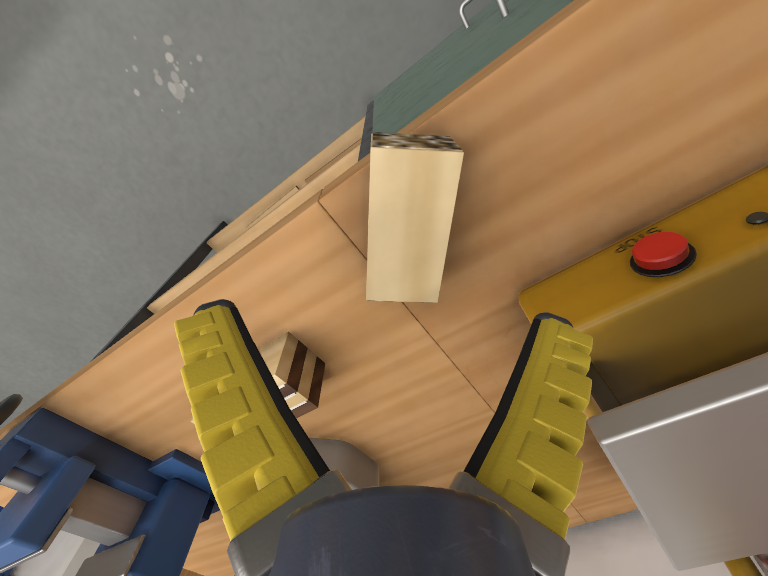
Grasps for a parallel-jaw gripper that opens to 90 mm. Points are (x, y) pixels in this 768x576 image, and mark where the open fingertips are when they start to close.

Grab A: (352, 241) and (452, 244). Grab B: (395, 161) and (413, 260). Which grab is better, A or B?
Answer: A

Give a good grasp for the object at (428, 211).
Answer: [[352, 213], [457, 217]]

